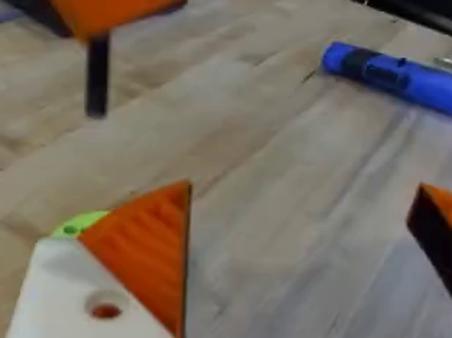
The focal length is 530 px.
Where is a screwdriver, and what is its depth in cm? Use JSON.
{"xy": [412, 80], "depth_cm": 61.2}
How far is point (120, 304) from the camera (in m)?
0.11
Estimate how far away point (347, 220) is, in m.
0.44
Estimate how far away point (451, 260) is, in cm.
14.3
